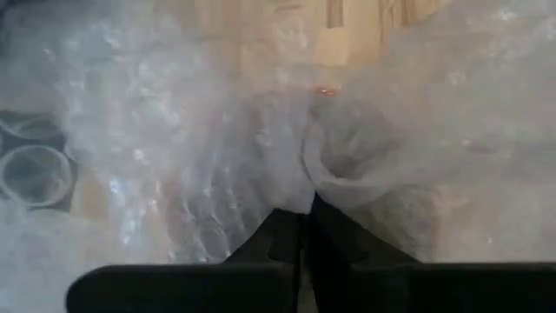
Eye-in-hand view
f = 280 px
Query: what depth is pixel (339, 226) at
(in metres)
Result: 0.074 metres.
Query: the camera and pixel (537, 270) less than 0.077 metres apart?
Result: Yep.
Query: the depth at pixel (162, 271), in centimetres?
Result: 3.3 centimetres.
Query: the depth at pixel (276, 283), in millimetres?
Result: 34 millimetres.
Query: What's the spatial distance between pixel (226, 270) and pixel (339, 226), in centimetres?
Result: 4.7 centimetres.
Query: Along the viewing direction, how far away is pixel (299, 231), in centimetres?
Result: 7.7 centimetres.
